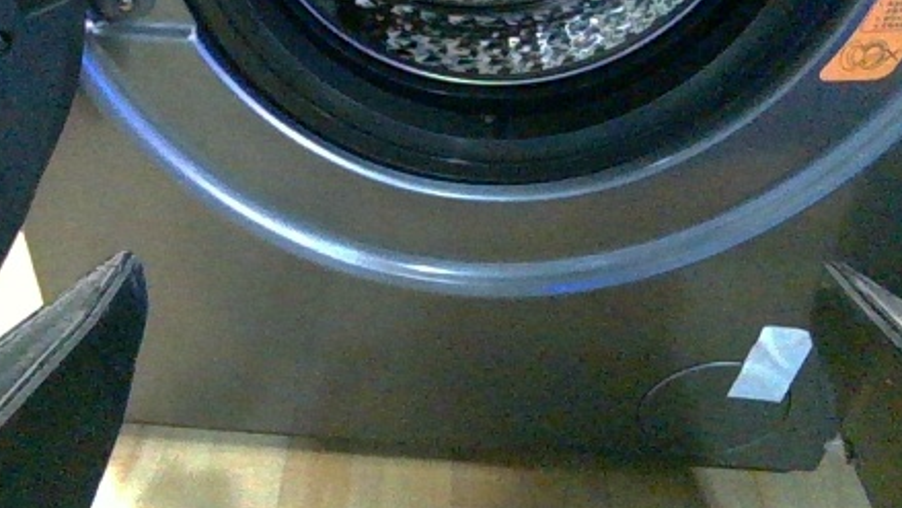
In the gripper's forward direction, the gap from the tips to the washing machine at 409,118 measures 38 cm.
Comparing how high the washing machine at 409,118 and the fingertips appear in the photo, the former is higher.
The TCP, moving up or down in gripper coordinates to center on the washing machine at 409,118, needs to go 19 cm down.
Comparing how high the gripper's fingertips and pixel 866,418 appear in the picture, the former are higher.
